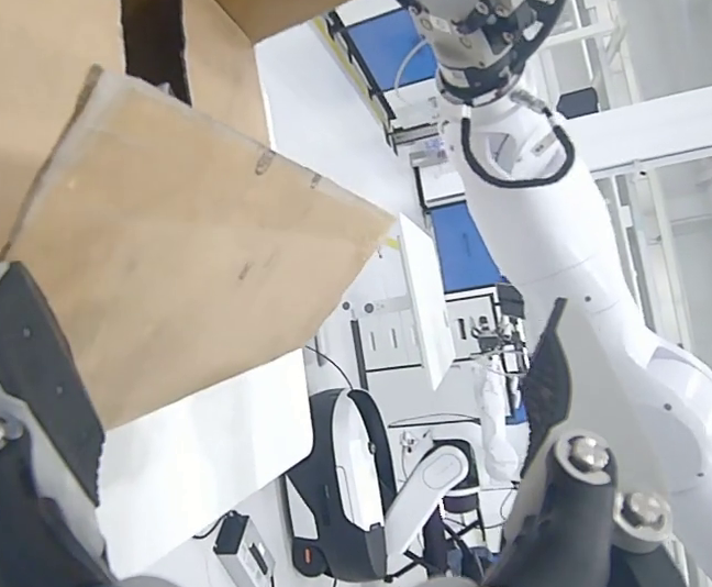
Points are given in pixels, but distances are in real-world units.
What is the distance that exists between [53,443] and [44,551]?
0.070 feet

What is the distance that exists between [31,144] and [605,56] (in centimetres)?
680.6

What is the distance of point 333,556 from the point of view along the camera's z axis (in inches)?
76.94

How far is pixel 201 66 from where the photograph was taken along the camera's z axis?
0.302 metres

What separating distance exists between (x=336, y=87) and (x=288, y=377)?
139.24 inches

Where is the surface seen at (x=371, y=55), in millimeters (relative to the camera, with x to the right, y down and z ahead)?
(138, -1999, 4374)

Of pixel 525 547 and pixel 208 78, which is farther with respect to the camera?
pixel 208 78

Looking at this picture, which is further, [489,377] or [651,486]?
[489,377]

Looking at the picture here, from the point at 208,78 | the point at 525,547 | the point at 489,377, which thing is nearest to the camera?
the point at 525,547

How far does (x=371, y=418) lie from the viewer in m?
2.273

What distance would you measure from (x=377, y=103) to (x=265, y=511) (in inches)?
175.16

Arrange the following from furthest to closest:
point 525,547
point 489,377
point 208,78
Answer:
point 489,377
point 208,78
point 525,547

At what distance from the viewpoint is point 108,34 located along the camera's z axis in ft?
0.683

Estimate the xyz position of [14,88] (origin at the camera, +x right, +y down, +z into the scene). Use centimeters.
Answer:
(-11.3, -6.8, 15.8)

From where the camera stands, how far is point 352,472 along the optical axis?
1.999 m

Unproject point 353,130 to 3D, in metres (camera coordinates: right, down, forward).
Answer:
(-0.018, -1.317, 4.219)

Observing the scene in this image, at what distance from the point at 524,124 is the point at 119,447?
1.405 ft

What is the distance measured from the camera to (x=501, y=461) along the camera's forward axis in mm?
1850

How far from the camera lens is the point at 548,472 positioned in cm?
8.6

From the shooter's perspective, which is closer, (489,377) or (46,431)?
(46,431)

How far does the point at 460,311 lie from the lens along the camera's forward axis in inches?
126.42

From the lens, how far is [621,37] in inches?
225.87
